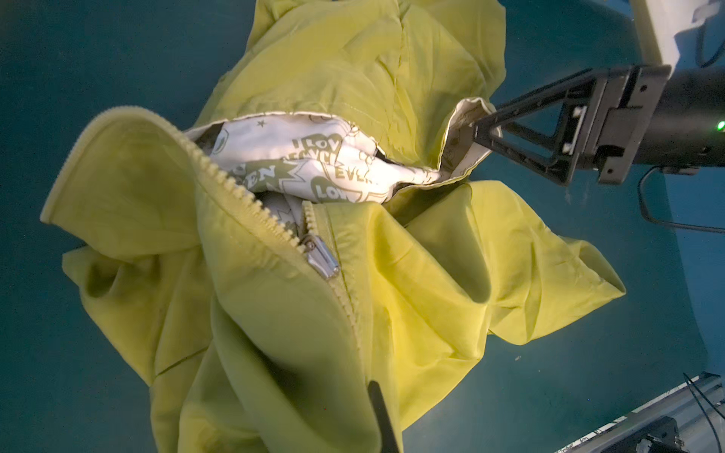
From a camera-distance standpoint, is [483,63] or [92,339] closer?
[92,339]

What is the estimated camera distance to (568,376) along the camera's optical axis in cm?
36.2

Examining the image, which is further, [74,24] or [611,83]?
[74,24]

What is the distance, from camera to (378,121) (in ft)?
0.72

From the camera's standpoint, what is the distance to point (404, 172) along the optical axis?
217 mm

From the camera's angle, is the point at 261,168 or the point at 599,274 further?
the point at 599,274

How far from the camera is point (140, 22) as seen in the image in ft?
0.74

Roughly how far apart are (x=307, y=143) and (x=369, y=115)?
71 millimetres

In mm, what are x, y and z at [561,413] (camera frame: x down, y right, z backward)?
(215, 283, -350)

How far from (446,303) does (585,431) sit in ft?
1.28

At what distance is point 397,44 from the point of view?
0.24 m

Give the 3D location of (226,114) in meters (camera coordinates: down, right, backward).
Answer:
(-0.089, -0.094, -0.182)

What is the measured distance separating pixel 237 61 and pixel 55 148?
0.16 m

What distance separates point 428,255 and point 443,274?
1.6 centimetres

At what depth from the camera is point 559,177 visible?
19.2 centimetres

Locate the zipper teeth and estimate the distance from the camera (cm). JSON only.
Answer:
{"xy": [219, 173], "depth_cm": 8.9}

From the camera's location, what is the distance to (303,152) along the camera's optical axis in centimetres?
17.1

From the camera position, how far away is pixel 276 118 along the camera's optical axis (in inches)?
6.81
